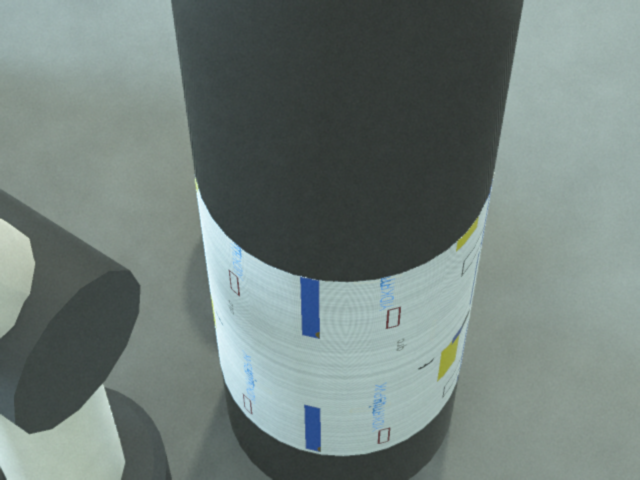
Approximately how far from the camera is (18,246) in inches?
13.99

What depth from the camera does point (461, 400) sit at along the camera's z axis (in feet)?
1.740

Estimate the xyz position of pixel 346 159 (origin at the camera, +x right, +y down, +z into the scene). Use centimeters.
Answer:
(0.6, -1.9, 33.1)

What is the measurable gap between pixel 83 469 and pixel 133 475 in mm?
37

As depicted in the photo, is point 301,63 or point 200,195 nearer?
point 301,63

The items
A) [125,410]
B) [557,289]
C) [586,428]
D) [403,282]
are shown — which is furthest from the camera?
[557,289]

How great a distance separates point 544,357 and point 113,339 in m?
0.211

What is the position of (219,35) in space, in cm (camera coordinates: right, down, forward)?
(-2.3, -4.7, 31.8)

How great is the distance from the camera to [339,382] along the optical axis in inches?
16.88

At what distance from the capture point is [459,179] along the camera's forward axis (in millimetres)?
357

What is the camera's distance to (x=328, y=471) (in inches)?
19.17

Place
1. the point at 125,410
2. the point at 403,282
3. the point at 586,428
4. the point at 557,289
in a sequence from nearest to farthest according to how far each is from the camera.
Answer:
1. the point at 403,282
2. the point at 125,410
3. the point at 586,428
4. the point at 557,289

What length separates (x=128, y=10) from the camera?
0.642m

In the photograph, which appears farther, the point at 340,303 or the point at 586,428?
the point at 586,428

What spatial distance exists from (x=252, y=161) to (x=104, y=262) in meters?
0.056

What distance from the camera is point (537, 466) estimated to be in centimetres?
51.5

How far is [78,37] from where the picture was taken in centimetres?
63.3

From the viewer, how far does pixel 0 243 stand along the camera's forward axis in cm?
34.3

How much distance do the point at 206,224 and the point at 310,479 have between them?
0.134 m

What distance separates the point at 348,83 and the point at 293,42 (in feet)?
0.051

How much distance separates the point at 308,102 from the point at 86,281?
0.279 feet

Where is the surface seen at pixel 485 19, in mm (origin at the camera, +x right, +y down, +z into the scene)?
(38, -51, 318)
